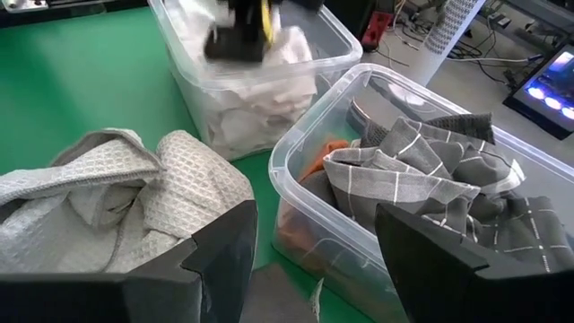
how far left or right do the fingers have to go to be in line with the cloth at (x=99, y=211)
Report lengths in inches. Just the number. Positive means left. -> 7.3
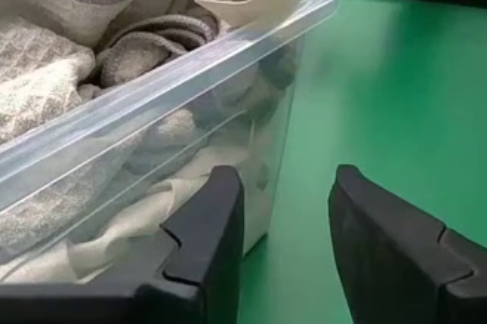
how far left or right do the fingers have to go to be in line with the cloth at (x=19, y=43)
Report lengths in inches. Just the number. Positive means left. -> 3.8
